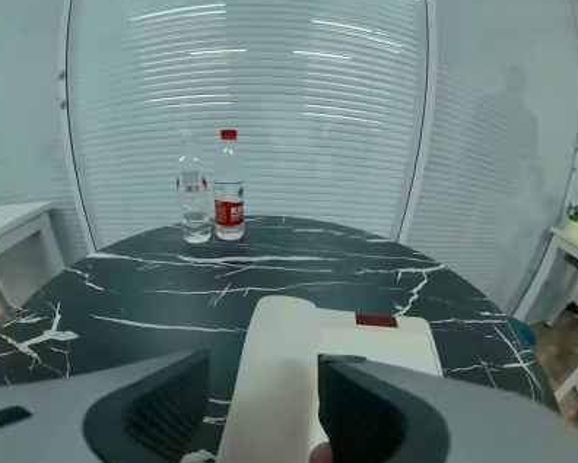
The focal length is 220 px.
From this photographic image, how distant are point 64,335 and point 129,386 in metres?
0.257

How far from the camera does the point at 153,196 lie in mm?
607

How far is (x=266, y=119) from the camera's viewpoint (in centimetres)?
56.0

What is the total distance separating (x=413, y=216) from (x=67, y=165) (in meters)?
1.153

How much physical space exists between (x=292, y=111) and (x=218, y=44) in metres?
0.269

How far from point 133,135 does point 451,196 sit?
40.52 inches

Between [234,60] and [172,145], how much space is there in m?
0.285

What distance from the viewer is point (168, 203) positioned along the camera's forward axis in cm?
62.1

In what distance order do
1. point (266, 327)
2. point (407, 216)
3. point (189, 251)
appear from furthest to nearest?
point (407, 216), point (189, 251), point (266, 327)

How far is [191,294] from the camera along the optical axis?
0.288 meters

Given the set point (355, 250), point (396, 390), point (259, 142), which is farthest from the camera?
point (259, 142)

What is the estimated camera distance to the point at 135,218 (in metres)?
0.625

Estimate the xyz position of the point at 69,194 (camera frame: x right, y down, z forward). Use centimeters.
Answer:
(-75.1, -14.2, 54.6)

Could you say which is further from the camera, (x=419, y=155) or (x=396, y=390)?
(x=419, y=155)

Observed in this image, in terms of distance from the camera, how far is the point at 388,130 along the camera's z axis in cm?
59.5

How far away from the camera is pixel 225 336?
0.746 feet

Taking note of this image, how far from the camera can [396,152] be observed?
62.2cm

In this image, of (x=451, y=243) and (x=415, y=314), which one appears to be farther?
(x=451, y=243)

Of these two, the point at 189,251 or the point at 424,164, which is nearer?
the point at 189,251

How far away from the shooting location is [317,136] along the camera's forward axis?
0.590 meters

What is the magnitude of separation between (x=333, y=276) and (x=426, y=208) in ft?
1.723

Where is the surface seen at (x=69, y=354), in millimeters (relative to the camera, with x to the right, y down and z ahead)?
(-242, 135, 153)

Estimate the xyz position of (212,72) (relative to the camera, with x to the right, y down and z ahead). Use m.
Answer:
(-0.191, -0.424, 0.494)
